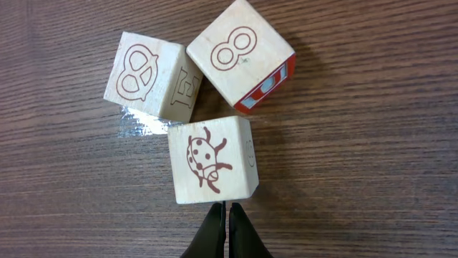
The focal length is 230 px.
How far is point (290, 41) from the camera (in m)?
0.110
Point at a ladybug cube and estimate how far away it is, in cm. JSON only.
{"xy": [212, 161], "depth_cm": 8.5}
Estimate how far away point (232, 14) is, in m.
0.087
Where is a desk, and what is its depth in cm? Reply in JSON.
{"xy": [372, 144], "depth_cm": 10.0}
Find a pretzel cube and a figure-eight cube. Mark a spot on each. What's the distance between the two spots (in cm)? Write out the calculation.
Pretzel cube: pixel (139, 72), depth ≈ 9.4 cm
Figure-eight cube: pixel (240, 53), depth ≈ 8.5 cm
Difference across the image ≈ 4.1 cm
Depth difference = 9.4 − 8.5 = 0.9 cm
Distance = √(difference across the image² + depth difference²) = √(4.1² + 0.9²) = 4.2 cm
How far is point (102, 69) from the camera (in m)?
0.136
